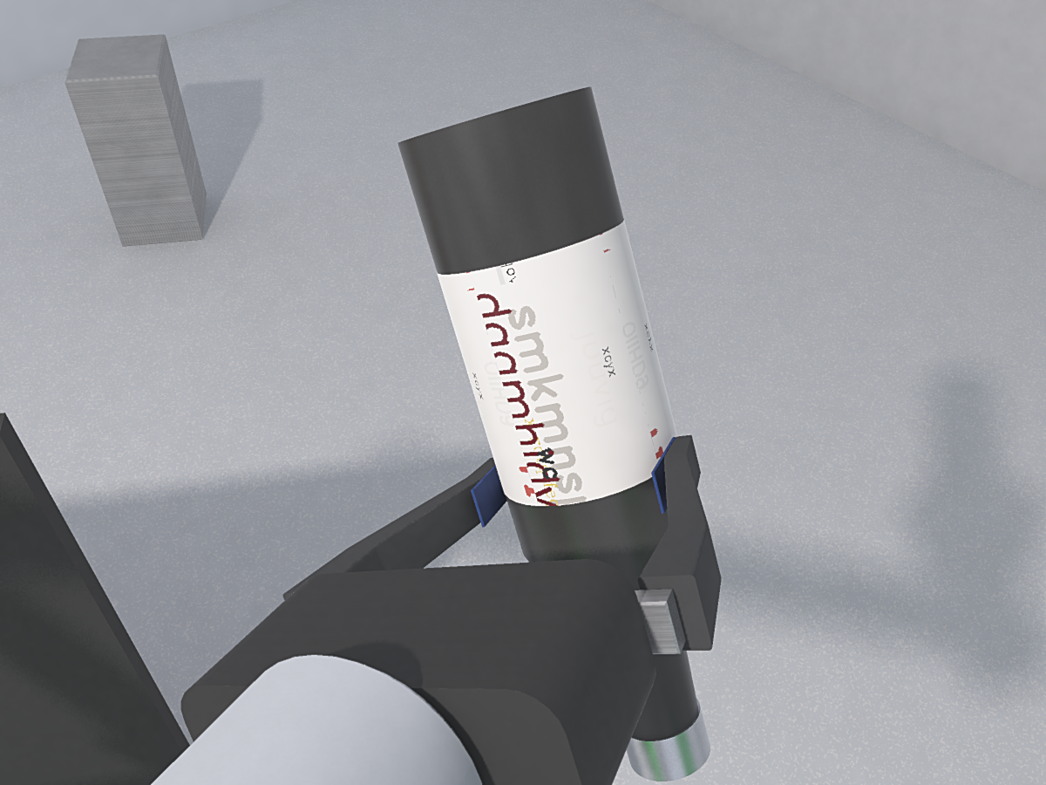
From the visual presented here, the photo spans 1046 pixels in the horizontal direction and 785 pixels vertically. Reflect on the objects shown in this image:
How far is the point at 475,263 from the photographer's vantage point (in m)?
0.265

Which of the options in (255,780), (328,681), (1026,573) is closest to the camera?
(255,780)

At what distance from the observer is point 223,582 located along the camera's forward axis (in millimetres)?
1590

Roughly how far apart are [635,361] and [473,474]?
0.233 feet

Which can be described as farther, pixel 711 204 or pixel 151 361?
pixel 711 204

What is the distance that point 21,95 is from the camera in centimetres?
268.9

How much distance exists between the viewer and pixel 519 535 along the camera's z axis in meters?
0.304

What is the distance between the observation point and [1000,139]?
2.512m

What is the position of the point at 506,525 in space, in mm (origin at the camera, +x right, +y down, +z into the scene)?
(-29, 241, 1687)

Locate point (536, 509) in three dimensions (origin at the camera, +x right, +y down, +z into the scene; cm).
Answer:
(0.4, 3.6, 28.8)

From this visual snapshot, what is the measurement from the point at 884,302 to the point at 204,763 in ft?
7.223

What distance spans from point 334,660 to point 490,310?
122 millimetres

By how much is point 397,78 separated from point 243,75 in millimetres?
462

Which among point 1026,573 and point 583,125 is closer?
point 583,125

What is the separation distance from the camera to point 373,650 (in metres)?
0.192

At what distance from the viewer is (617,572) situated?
0.661 ft

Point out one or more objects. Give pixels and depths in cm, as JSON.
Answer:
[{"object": "bottle", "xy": [560, 356], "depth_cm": 26.7}]

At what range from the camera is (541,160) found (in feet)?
0.834
